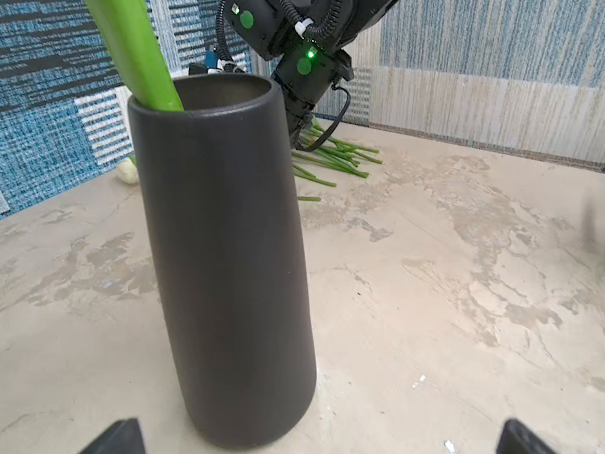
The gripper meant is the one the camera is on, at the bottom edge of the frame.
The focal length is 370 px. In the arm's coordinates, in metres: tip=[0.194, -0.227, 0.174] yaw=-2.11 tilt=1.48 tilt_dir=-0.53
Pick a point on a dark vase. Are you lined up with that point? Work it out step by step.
Dark vase: pixel (227, 283)
Going straight down, the gripper lands: below the image
Gap right in the image ≈ -0.043 m
Gap up in the image ≈ 0.092 m
Image right, in the arm's axes = (cos(yaw), sin(yaw)) = (cos(-2.11), sin(-2.11)) = (-0.513, -0.858)
Image up, in the arm's axes = (-sin(yaw), cos(yaw)) = (0.858, -0.513)
Move = gap right × image right + gap up × image up = -0.043 × (-0.513, -0.858) + 0.092 × (0.858, -0.513) = (0.101, -0.010) m
New position = tip + move = (0.194, -0.227) + (0.101, -0.010) = (0.295, -0.237) m
Length of the move = √(0.101² + (-0.010)²) = 0.101 m
Lined up (within 0.02 m)? 0.101 ≥ 0.02, so no
